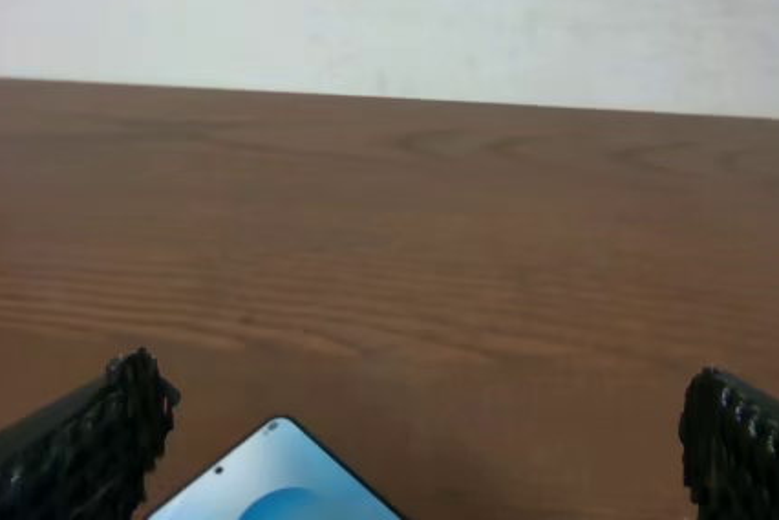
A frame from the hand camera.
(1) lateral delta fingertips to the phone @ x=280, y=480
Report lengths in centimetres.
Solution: Looks like 6.0 cm to the left.
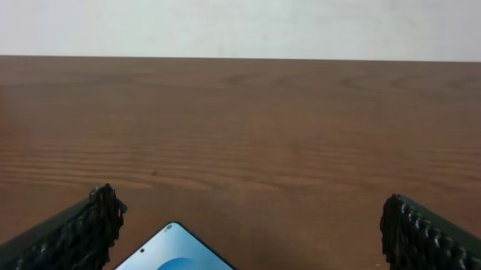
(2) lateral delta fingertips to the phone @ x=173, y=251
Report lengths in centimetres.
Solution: Looks like 6.4 cm to the left.
